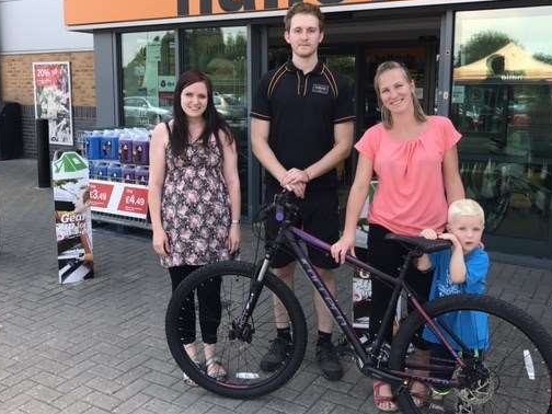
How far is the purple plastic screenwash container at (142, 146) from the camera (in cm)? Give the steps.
Endpoints: (143, 131), (142, 165)
Actual size ~ 36.3 cm
Size in pixels = sqrt((143 - 142)**2 + (165 - 131)**2) = 34 px
Focal length ~ 560 px
Distance = focal length * actual size / size in pixels = 560 * 36.3 / 34 = 597.9 cm
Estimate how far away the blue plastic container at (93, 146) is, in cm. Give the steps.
Endpoints: (92, 130), (93, 159)
Actual size ~ 33.1 cm
Size in pixels = sqrt((93 - 92)**2 + (159 - 130)**2) = 29 px
Distance = focal length * actual size / size in pixels = 560 * 33.1 / 29 = 639.2 cm
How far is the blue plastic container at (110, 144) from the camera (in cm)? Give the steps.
Endpoints: (110, 129), (109, 160)
Actual size ~ 33.8 cm
Size in pixels = sqrt((110 - 109)**2 + (160 - 129)**2) = 31 px
Distance = focal length * actual size / size in pixels = 560 * 33.8 / 31 = 610.6 cm
